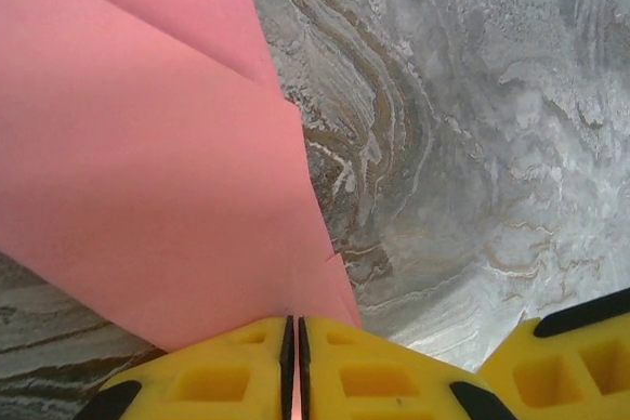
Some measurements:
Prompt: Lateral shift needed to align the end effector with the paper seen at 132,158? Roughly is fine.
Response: Maybe 3 centimeters to the left.

